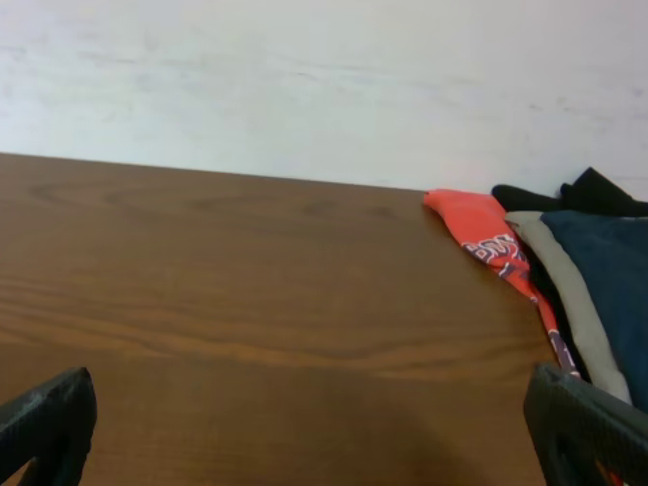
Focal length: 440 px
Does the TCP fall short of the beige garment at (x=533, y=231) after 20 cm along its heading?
Yes
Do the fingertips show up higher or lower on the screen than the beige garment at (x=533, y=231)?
Lower
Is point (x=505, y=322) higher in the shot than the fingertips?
Yes
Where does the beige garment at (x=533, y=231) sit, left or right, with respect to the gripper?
right
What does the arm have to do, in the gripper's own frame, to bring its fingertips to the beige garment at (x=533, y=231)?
Right: 23.9 cm, then down: 11.2 cm, then forward: 35.6 cm
